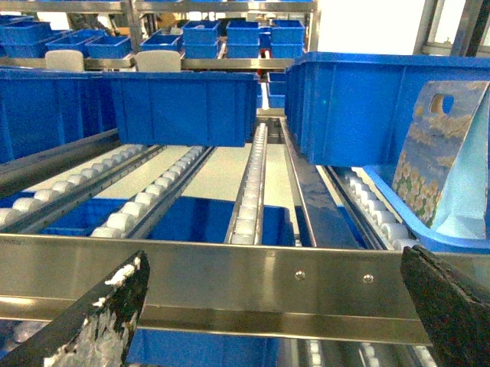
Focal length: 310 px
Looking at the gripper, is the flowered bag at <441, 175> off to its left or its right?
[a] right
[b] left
[a] right
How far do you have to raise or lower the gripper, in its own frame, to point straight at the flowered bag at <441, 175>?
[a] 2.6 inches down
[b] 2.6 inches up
[a] 2.6 inches down
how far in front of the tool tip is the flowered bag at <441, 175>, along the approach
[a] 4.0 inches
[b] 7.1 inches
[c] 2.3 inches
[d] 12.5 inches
[b] 7.1 inches
